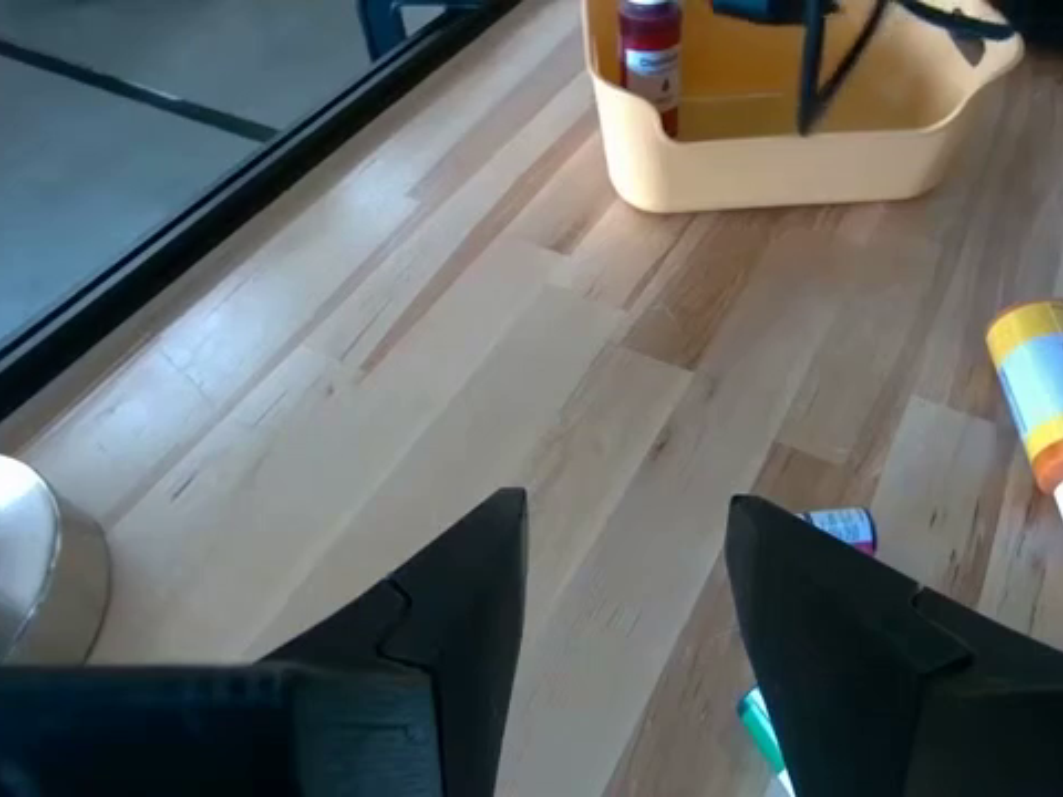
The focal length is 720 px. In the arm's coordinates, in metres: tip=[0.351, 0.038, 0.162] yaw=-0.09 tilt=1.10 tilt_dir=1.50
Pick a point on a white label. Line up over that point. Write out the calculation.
White label: pixel (643, 60)
Spot straight below the gripper: below the picture
Offset right in the picture: about 0.023 m
Offset up in the picture: about 0.337 m
Picture right, in the arm's axes = (cos(yaw), sin(yaw)) = (cos(-0.09), sin(-0.09)) = (0.996, -0.090)
Picture up, in the arm's axes = (-sin(yaw), cos(yaw)) = (0.090, 0.996)
Move = offset right * picture right + offset up * picture up = 0.023 * (0.996, -0.090) + 0.337 * (0.090, 0.996) = (0.053, 0.334) m
Target = tip + move = (0.351, 0.038) + (0.053, 0.334) = (0.404, 0.372) m
Distance to move = sqrt(0.053^2 + 0.334^2) = 0.338 m
Lined up before moving (within 0.02 m)? 0.338 >= 0.02, so no
